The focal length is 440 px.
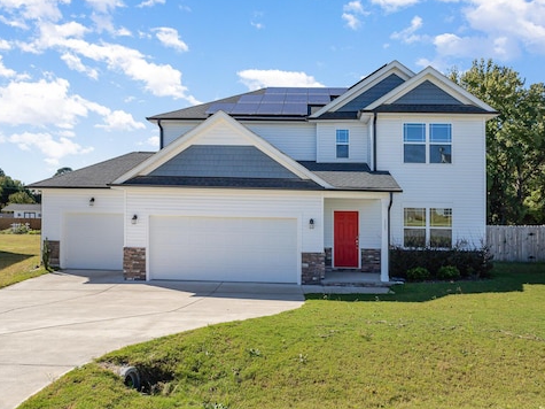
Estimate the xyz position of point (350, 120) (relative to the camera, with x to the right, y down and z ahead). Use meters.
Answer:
(3.19, -3.44, 17.58)

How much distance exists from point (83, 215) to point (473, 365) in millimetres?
14434

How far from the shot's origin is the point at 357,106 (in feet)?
58.8

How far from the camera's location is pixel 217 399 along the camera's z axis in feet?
19.5

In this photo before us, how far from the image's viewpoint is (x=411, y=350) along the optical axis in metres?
7.21

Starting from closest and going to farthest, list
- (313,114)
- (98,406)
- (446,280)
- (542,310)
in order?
(98,406) → (542,310) → (446,280) → (313,114)

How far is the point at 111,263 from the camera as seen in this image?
55.0ft

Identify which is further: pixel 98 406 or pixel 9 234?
pixel 9 234

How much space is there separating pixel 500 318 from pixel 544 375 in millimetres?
2579

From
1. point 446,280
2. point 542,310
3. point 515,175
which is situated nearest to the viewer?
point 542,310

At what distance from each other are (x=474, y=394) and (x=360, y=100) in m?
13.9

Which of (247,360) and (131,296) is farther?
(131,296)

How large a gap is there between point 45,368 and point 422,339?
5.92m

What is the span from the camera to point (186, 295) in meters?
12.2

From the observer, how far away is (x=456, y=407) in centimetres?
575

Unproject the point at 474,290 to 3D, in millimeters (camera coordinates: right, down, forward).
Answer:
(5977, 2527, 12661)

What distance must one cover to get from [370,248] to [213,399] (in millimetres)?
11080

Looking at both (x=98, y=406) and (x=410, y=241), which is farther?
(x=410, y=241)

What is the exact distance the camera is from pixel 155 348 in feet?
22.9

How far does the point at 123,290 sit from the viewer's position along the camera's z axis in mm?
12936

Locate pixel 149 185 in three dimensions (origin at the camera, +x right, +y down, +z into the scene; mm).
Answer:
(-3924, -615, 14278)

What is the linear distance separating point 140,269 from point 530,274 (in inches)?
545

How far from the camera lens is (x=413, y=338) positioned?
763 cm
